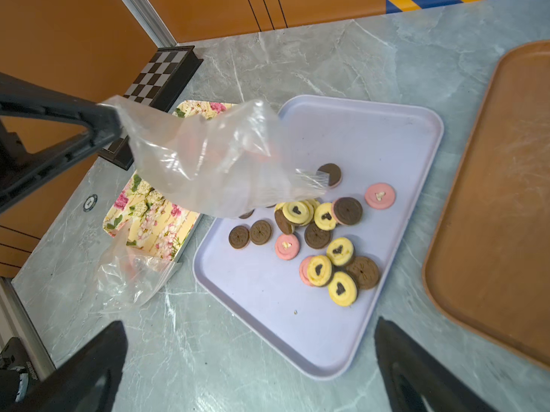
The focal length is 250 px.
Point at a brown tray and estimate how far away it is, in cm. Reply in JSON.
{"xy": [543, 204], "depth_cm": 22.6}
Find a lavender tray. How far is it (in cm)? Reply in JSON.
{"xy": [288, 333], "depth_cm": 27.2}
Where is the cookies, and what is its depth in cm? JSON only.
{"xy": [319, 239], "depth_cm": 29.4}
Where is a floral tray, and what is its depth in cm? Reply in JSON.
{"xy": [152, 212], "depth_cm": 45.6}
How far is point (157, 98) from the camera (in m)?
0.575
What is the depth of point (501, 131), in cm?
26.8
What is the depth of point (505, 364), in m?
0.197
